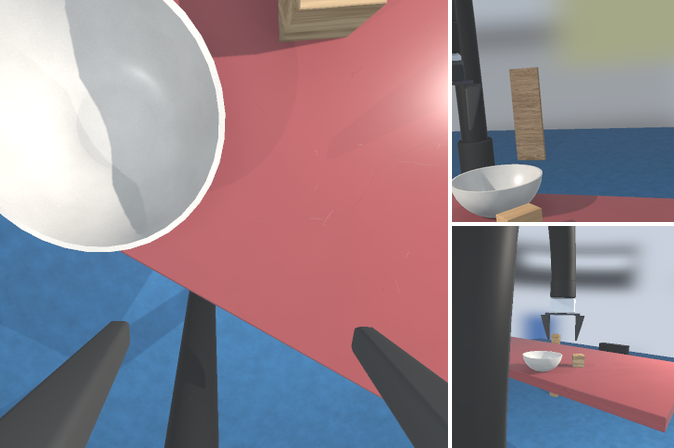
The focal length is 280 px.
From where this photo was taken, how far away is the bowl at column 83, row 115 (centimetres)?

Depth: 16.9 cm.

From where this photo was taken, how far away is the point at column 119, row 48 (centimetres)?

Depth: 15.4 cm.

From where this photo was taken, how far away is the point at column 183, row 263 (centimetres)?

Depth: 20.1 cm.

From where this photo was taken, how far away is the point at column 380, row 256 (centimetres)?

Depth: 20.6 cm.

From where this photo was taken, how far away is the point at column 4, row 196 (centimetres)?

Depth: 14.1 cm.

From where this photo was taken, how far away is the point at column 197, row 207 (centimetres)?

Depth: 19.1 cm.

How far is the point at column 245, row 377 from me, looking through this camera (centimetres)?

105.7 cm from the camera.

